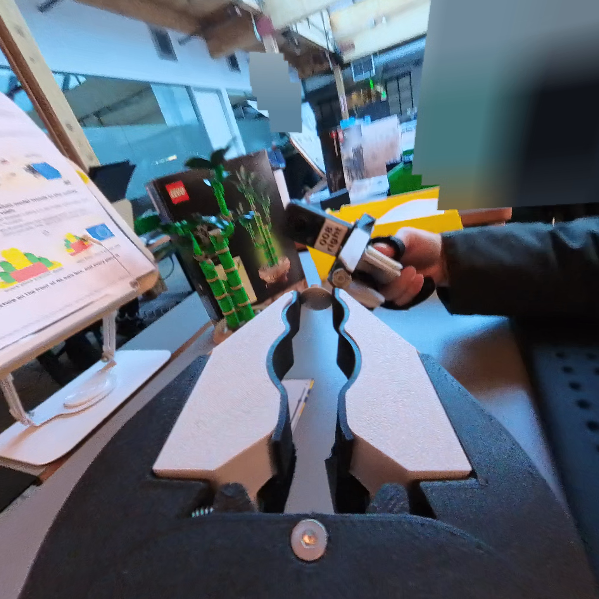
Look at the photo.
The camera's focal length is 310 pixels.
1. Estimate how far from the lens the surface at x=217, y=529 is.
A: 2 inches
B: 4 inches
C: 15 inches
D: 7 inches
A: 2 inches
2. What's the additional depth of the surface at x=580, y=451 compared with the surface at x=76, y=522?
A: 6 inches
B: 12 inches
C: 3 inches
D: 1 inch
A: 6 inches
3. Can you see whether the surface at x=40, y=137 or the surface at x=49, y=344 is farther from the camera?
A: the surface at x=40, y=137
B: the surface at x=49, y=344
A: the surface at x=40, y=137
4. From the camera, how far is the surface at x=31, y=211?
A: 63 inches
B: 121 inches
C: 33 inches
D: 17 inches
D: 17 inches
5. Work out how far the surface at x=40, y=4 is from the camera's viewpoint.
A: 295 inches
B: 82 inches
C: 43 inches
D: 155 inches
D: 155 inches
